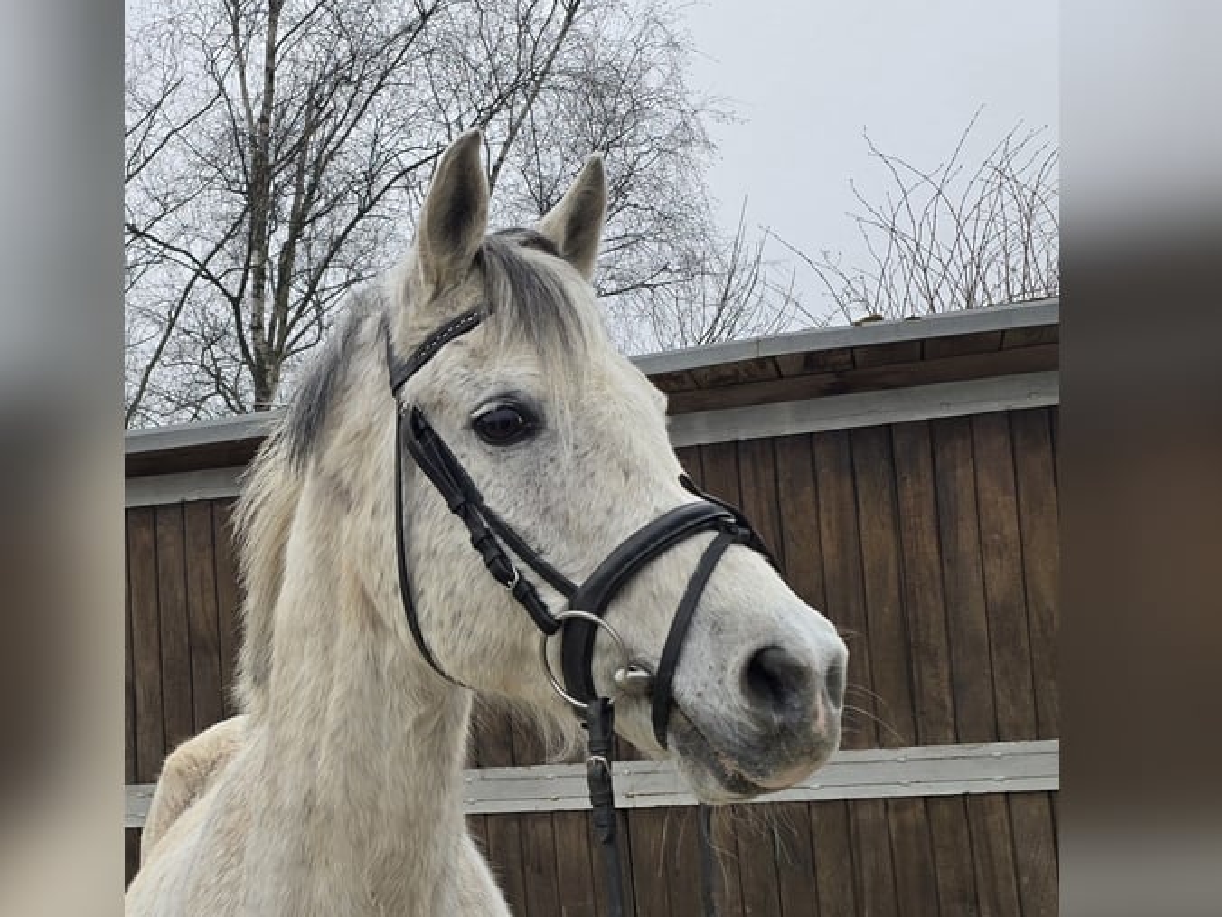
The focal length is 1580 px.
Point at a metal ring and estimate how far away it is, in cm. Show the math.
Pixel: (601, 626)
Edge pixels: (550, 682), (611, 628)
Size in the image = √((611 − 550)² + (682 − 628)²) = 81 px
True size ≈ 7.0 cm
Distance = focal length × true size ÷ size in the image = 1580 × 7.0 ÷ 81 = 136.5 cm
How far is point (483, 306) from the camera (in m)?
1.488
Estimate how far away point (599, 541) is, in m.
1.374
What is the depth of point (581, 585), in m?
1.368
